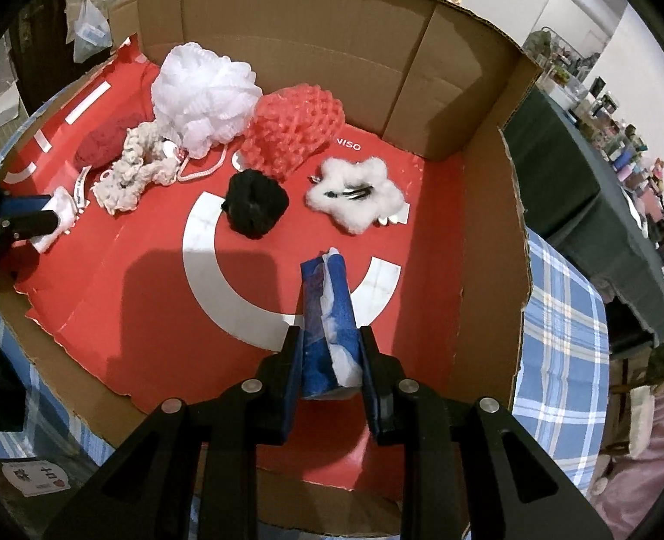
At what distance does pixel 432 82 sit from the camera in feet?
0.501

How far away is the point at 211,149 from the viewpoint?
0.564 feet

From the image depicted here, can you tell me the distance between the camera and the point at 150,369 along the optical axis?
0.361ft

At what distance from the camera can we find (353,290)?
15.4 cm

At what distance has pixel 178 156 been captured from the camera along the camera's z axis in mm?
153

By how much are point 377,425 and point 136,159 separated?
0.610 feet

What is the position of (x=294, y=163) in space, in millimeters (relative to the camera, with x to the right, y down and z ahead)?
(-24, -67, 159)

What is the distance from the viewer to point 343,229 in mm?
170

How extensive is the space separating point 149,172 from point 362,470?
8.39 inches

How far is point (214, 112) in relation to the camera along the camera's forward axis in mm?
137

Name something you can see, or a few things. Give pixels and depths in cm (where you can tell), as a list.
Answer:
- coral puff [297, 128]: 14.8 cm
- white fuzzy star [355, 198]: 16.8 cm
- white mesh puff [204, 100]
- black scrunchie [256, 204]: 13.2 cm

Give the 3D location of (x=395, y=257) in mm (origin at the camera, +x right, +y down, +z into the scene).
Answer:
(41, -8, 169)

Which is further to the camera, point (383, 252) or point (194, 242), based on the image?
point (383, 252)

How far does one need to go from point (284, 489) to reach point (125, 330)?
117 mm

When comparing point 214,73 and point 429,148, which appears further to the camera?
point 429,148

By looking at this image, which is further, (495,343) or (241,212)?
(241,212)

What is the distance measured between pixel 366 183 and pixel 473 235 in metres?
0.077

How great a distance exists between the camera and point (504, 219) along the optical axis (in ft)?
0.369
